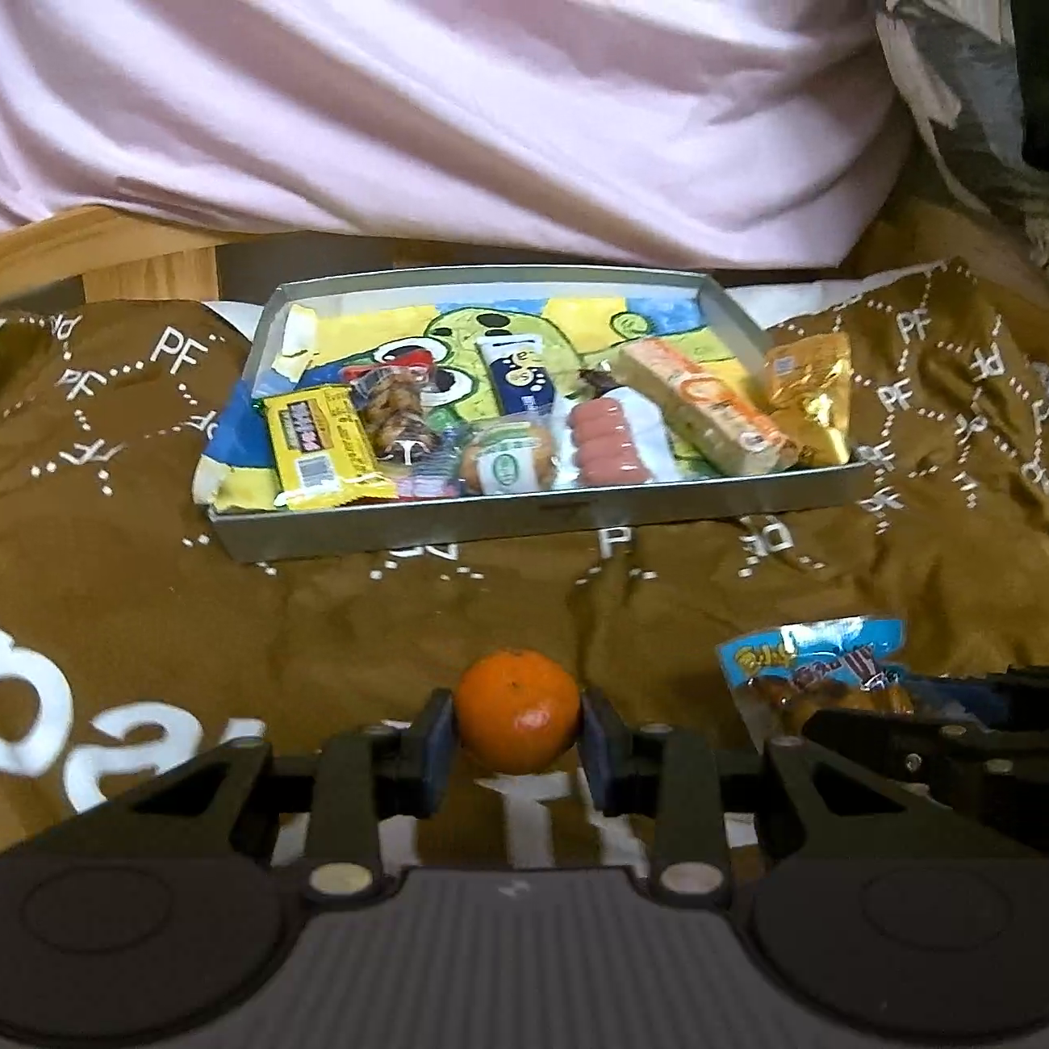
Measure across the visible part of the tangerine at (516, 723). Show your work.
True size ~ 3.2 cm
Endpoints: (516, 649), (516, 775)
Size in pixels = 775 - 649 = 126 px
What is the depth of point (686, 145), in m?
0.424
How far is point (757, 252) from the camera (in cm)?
46.6
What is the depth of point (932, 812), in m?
0.061
